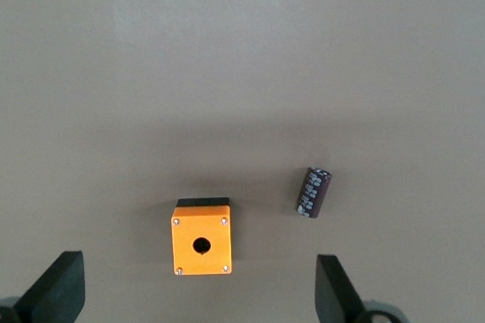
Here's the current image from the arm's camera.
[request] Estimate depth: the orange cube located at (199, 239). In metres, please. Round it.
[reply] 0.49 metres.
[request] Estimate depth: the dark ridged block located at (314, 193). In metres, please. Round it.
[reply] 0.51 metres.
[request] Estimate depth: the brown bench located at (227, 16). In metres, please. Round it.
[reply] 0.50 metres.
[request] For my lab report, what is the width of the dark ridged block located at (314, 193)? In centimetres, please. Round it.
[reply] 3 centimetres.
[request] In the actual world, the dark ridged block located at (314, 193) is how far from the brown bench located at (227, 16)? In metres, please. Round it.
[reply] 0.25 metres.
